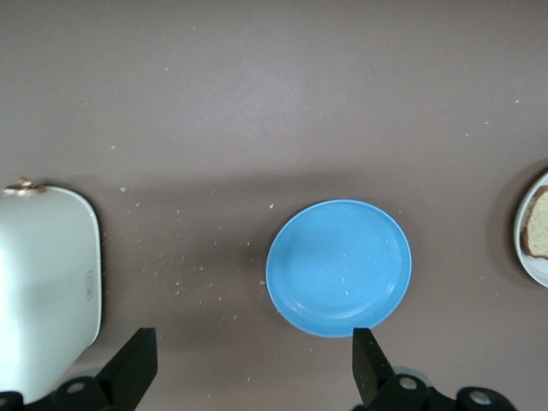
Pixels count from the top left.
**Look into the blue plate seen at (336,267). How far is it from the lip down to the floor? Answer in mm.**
16 millimeters.

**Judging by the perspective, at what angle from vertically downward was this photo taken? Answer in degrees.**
12°.

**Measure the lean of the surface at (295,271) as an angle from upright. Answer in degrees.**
86°.

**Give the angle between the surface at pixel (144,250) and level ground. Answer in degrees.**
0°.

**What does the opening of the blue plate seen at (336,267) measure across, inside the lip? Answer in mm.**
188 millimeters.

